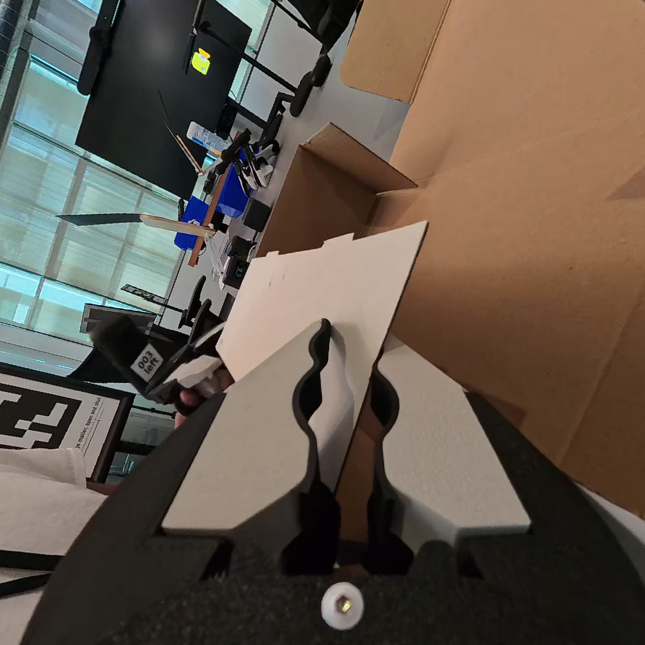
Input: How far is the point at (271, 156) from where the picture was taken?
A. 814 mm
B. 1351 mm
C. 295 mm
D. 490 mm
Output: B.
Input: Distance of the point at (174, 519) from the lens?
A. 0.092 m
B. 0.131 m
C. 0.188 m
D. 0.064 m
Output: D.
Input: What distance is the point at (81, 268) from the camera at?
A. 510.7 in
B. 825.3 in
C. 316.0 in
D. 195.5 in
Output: D.
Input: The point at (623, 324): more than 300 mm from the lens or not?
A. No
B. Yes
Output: A.
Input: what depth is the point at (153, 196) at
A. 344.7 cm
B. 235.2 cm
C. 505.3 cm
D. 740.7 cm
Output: C.
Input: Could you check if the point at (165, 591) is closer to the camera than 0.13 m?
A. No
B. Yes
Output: B.
